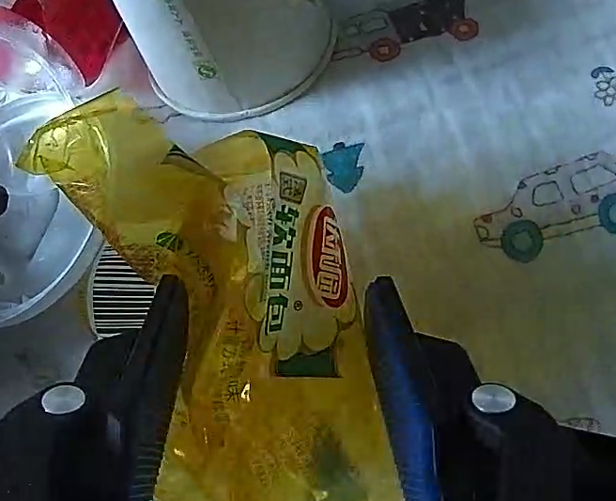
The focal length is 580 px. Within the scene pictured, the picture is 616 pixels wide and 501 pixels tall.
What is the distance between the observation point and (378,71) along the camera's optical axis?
194 millimetres

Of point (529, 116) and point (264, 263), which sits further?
point (529, 116)

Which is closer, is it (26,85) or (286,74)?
(286,74)

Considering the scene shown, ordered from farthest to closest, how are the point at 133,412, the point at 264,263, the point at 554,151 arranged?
1. the point at 554,151
2. the point at 264,263
3. the point at 133,412

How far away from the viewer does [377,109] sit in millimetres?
189

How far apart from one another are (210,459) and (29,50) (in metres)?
0.16

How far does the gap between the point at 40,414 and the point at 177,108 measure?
0.504 feet

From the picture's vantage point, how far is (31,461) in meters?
0.06

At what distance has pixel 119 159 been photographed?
113 millimetres

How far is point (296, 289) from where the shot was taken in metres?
0.12

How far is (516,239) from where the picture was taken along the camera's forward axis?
164mm

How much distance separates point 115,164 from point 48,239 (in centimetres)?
10.1

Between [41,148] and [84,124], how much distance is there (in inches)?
0.49

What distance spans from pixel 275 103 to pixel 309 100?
0.47 inches

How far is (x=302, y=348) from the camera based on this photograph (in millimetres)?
114

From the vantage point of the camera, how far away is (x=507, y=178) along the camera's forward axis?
170mm

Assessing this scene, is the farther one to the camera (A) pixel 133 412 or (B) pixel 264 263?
(B) pixel 264 263

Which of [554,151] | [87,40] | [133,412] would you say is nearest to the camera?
[133,412]

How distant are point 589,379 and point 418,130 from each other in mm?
95

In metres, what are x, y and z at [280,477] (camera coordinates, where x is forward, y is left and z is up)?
(0.114, 0.005, -0.048)

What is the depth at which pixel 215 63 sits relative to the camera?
0.17 m

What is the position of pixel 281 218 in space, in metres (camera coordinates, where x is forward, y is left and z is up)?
(0.115, 0.005, 0.006)

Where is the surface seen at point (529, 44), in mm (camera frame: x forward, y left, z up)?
(184, -79, 69)
